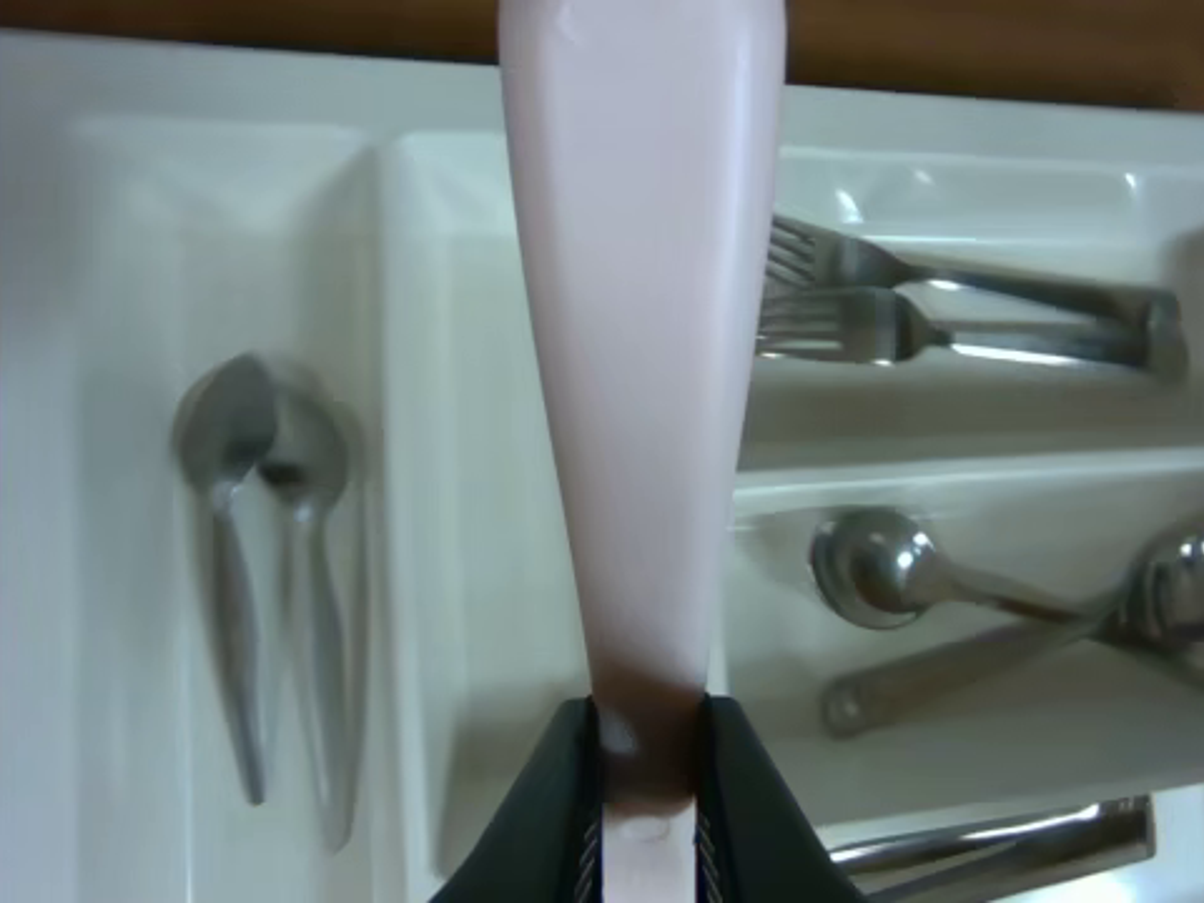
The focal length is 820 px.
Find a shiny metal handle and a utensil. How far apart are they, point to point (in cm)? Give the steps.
Shiny metal handle: pixel (234, 630), depth ≈ 24.0 cm
Utensil: pixel (229, 415), depth ≈ 24.3 cm
Offset in the image plane ≈ 6.4 cm
Depth offset = 24.3 − 24.0 = 0.3 cm
Straight-line distance = √(offset in the image plane² + depth offset²) = √(6.4² + 0.3²) = 6.4 cm
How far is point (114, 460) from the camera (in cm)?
21.4
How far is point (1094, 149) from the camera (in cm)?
26.6
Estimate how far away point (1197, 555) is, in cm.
30.1
